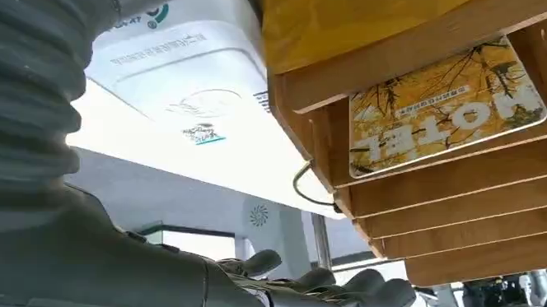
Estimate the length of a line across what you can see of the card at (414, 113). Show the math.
Actual size ≈ 5.4 cm
Opposite edges: (350, 134), (529, 77)
Size in pixels = sqrt((529 - 350)^2 + (134 - 77)^2) = 188 px
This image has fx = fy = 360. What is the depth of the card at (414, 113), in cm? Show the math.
Depth = focal length * actual size / size in pixels = 360 * 5.4 / 188 = 10.3 cm
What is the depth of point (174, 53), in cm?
15.5
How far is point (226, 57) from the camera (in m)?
0.16
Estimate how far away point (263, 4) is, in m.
0.16
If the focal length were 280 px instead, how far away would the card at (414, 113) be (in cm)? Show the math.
Depth = focal length * actual size / size in pixels = 280 * 5.4 / 188 = 8.0 cm
